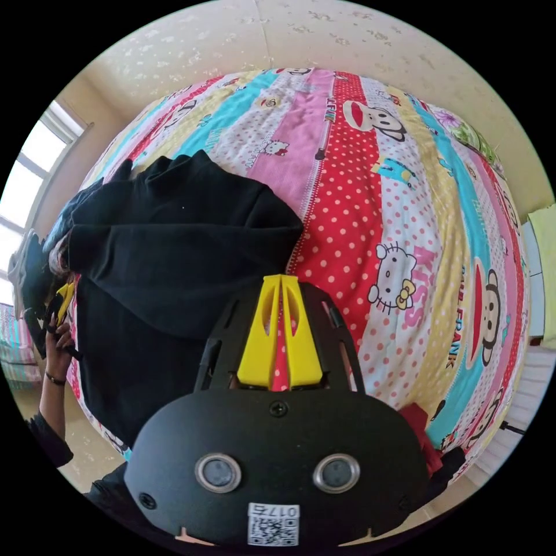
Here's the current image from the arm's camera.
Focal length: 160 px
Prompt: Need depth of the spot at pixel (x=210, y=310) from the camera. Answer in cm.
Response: 18.2 cm.

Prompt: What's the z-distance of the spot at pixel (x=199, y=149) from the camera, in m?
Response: Around 0.264 m.

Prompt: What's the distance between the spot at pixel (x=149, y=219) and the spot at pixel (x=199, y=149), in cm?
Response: Close to 20.0 cm.

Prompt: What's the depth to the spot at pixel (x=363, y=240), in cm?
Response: About 19.4 cm.

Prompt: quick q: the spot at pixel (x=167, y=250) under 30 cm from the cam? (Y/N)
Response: Y

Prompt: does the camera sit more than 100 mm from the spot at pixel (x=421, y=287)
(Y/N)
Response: Y

